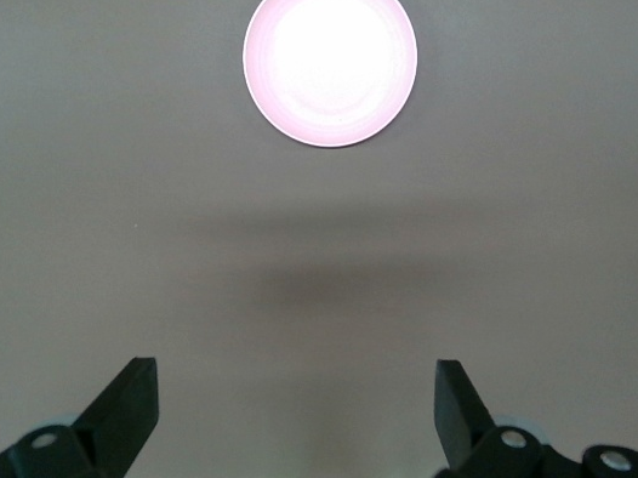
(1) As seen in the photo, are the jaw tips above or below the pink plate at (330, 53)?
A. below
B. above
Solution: A
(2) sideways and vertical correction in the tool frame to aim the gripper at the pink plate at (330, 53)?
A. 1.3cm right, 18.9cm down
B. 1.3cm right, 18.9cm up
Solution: B
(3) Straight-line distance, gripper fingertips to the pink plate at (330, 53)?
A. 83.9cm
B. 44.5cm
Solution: B
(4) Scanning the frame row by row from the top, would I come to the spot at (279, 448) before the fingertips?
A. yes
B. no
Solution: B
